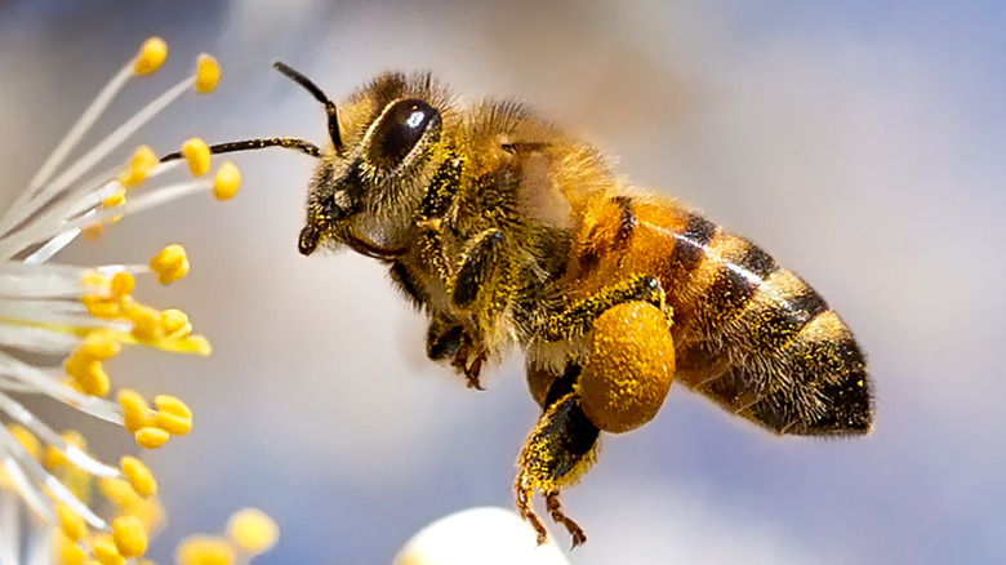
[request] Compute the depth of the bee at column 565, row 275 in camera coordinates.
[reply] ~1.9 in.
